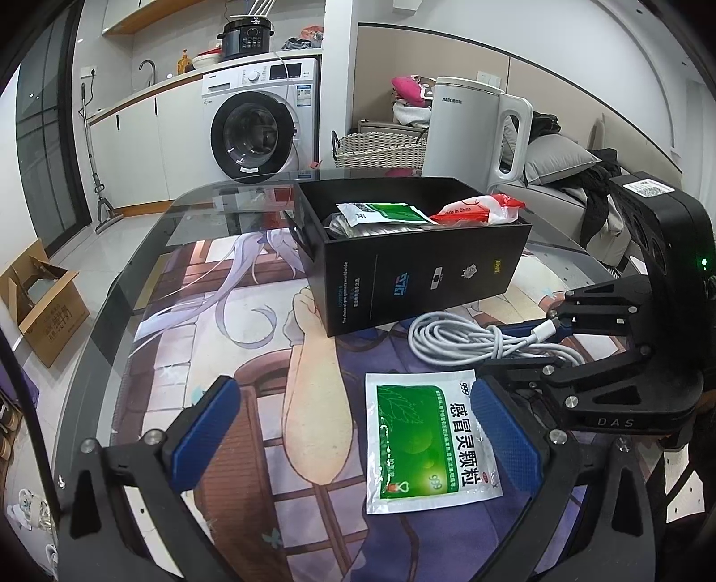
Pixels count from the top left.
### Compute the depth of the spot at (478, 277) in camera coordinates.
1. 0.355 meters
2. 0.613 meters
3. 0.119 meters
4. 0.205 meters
4.

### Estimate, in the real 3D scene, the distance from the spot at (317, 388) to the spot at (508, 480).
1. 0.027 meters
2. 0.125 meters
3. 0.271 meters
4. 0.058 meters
2.

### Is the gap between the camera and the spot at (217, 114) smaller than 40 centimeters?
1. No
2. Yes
1.

